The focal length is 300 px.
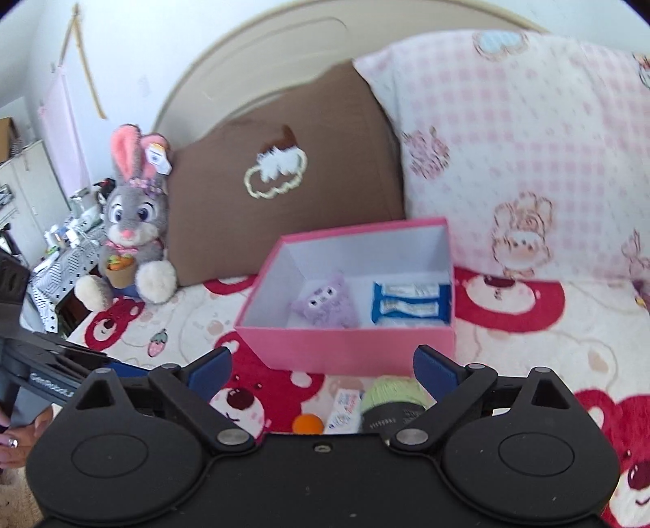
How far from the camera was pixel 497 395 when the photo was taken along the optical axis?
0.255 feet

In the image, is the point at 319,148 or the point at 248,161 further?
the point at 248,161

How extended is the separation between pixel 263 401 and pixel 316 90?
506mm

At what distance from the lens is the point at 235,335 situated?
1.820 feet

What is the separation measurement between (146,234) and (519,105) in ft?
2.792

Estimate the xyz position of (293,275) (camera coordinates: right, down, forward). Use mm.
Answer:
(-53, -11, 566)

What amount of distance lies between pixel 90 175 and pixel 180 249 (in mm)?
1454

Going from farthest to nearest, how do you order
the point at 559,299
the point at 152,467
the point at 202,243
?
the point at 202,243 > the point at 559,299 > the point at 152,467

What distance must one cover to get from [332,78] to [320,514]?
0.525 m

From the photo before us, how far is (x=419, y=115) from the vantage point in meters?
0.369

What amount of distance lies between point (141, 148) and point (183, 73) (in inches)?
9.08

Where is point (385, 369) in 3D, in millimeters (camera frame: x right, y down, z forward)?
(83, 115, 377)

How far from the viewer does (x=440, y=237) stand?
1.457ft

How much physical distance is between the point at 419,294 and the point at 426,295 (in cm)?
1.1

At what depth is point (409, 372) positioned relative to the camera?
366mm

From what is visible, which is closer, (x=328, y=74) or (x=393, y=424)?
(x=393, y=424)

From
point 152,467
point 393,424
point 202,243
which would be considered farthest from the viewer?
point 202,243

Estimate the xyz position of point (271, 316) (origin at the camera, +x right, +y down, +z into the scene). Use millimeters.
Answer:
(-82, 58, 491)

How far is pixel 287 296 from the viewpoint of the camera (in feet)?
1.779

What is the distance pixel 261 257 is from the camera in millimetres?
627

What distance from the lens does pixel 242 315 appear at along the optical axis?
424 millimetres

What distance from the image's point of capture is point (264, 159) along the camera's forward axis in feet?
1.716

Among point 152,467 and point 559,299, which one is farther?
point 559,299
